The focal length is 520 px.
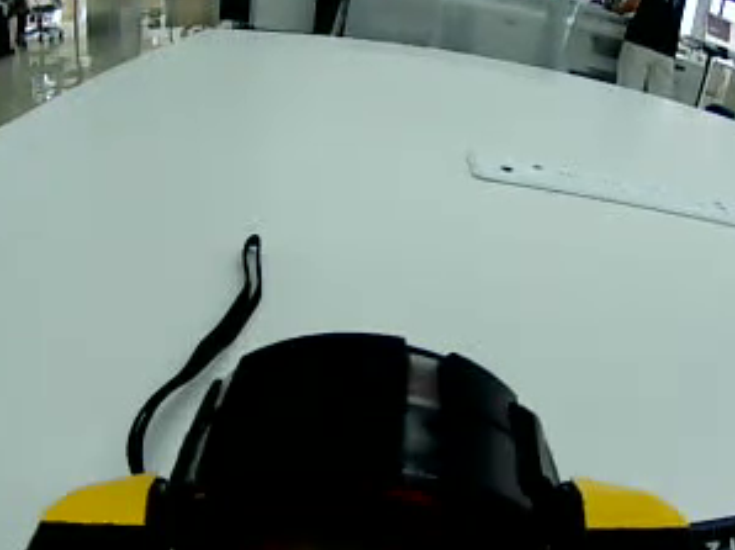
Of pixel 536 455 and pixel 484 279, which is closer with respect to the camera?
pixel 536 455

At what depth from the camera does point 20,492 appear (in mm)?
139

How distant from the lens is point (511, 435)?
0.10m

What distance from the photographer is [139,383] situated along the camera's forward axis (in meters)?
0.19

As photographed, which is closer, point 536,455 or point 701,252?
point 536,455

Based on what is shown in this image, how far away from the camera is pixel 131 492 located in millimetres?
90

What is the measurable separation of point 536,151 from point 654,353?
0.917ft

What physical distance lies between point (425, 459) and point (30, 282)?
23.7 centimetres

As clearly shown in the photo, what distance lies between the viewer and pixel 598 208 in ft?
1.24

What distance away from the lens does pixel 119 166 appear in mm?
350

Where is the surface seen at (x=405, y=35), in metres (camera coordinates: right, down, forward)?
(0.073, -0.468, 0.943)

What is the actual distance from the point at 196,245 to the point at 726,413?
0.29m

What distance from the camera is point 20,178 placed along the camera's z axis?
0.32m

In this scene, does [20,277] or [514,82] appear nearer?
[20,277]

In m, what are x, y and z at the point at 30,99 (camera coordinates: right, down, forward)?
(-2.118, -1.054, 2.625)

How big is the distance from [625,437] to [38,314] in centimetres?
26.8

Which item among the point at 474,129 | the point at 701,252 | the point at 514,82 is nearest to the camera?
the point at 701,252

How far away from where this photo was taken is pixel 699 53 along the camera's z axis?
2.95 meters

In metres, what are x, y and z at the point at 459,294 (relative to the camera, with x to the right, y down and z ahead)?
(0.047, 0.010, 0.265)

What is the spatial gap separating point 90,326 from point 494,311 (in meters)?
0.20

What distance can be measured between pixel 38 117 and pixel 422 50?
67.0 cm

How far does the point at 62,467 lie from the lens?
0.15m

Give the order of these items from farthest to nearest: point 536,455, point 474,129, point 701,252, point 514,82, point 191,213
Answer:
point 514,82 > point 474,129 > point 701,252 > point 191,213 > point 536,455
